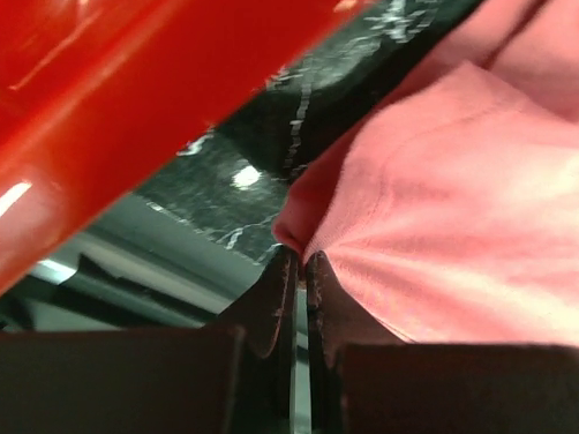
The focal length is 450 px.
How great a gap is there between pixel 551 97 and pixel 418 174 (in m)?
0.049

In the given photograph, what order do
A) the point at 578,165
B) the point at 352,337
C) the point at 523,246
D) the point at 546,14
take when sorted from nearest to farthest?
the point at 352,337, the point at 546,14, the point at 578,165, the point at 523,246

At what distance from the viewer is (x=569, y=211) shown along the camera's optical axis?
6.45 inches

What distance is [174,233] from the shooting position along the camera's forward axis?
0.172 m

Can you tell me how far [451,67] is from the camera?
0.135 metres

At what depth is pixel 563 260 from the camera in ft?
0.584

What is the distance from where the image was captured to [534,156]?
0.146 metres

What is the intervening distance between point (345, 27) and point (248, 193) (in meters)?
0.066

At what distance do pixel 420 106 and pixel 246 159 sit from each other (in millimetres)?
59

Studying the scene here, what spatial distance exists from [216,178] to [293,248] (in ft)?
0.121

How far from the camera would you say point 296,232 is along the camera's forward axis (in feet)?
0.497

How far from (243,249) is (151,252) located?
3.5cm

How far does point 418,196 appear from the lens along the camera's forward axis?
5.98 inches

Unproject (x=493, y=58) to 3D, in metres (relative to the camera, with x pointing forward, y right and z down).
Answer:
(0.135, 0.064, -0.049)

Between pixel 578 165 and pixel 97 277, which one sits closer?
pixel 578 165

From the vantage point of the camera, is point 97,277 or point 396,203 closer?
point 396,203

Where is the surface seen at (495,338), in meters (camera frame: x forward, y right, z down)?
(0.191, 0.089, 0.053)

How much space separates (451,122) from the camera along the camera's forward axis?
0.459ft

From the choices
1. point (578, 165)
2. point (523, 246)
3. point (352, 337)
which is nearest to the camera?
point (352, 337)

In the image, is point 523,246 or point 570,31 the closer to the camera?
point 570,31

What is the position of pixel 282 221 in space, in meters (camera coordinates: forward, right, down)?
(0.157, -0.002, 0.001)

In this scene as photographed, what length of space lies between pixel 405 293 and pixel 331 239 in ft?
0.145

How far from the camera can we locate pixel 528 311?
7.42 inches
